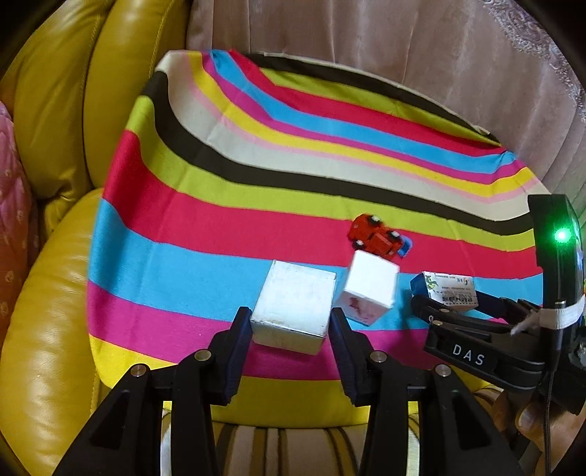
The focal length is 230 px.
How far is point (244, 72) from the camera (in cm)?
33.5
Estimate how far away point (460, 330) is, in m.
0.091
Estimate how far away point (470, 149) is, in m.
0.437
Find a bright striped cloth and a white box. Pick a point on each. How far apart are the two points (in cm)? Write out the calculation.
Bright striped cloth: at (245, 162), depth: about 28.8 cm
White box: at (289, 318), depth: about 10.8 cm
Difference in the image plane: about 16.6 cm
Depth difference = 28.8 - 10.8 = 18.0 cm
Straight-line distance = sqrt(difference in the image plane^2 + depth difference^2) = sqrt(16.6^2 + 18.0^2) = 24.5 cm
